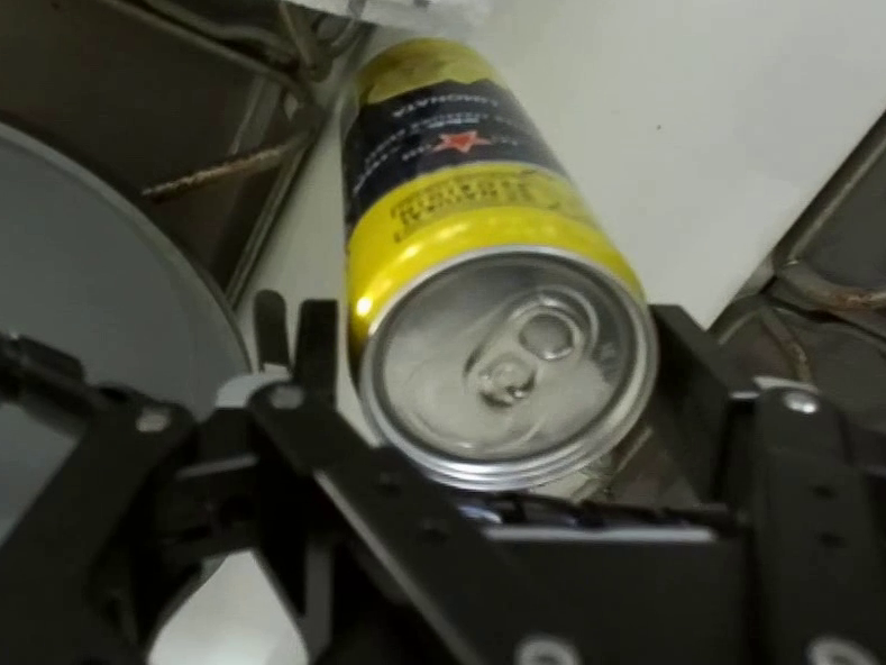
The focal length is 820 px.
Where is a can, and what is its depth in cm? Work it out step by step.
Position in the image: (499, 320)
Edges: (347, 269), (625, 260)
Size in pixels = √((625 - 347)² + (269 - 260)²) = 278 px
True size ≈ 5.2 cm
Distance from the camera = focal length · true size / size in pixels = 820 · 5.2 / 278 = 15.3 cm
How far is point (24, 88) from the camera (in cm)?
27.4
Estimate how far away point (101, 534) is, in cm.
9.1
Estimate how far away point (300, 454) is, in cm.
10.4
